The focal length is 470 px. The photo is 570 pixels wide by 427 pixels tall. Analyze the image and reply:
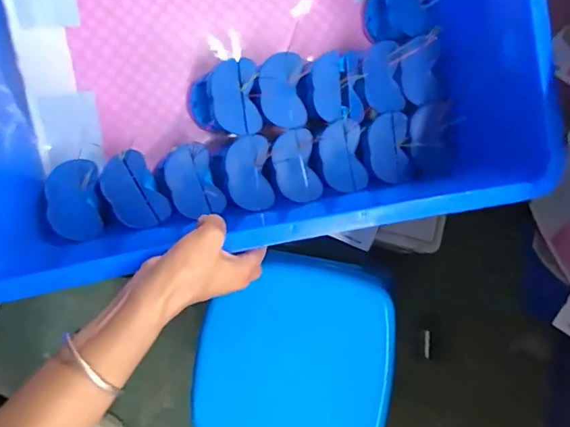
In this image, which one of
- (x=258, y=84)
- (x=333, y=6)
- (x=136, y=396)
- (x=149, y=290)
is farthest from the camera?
(x=136, y=396)

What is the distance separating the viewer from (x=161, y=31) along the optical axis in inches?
24.26

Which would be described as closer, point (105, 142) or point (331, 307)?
point (105, 142)

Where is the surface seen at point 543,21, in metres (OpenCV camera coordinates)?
(0.262, -0.196, 0.463)

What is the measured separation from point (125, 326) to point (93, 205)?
0.879 ft

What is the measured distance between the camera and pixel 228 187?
617 mm

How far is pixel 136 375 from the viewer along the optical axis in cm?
119.3

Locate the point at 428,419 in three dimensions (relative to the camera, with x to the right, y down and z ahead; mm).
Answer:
(340, 480, 1174)

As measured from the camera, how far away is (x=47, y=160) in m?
0.622

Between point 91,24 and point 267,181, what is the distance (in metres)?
0.303

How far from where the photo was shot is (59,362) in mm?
351

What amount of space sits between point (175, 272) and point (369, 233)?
508mm

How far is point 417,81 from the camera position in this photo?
62.8 cm

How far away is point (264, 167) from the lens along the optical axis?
0.614m

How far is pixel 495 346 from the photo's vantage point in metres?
1.131

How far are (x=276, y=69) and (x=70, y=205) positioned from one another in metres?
0.305

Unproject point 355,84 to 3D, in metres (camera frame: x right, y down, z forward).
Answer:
(0.092, -0.172, 0.606)

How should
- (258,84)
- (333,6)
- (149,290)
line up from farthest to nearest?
(333,6), (258,84), (149,290)

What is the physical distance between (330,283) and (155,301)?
371 millimetres

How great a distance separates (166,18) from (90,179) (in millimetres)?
235

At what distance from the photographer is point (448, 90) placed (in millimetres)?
636

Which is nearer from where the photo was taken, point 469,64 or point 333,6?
point 469,64

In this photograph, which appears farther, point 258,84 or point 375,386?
point 375,386
